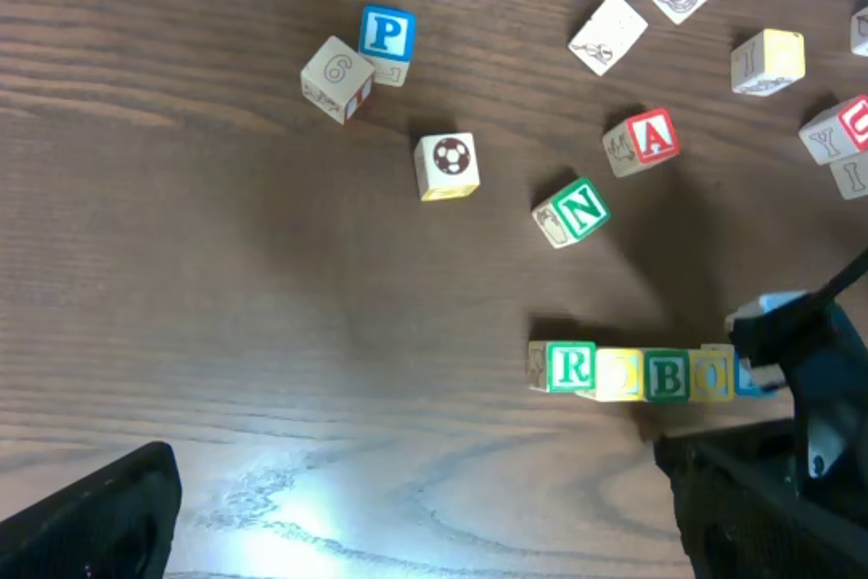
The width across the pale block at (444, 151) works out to 3.4 centimetres.
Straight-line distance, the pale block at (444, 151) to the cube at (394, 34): 7.3 centimetres.
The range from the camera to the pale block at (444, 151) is 29.4 centimetres.
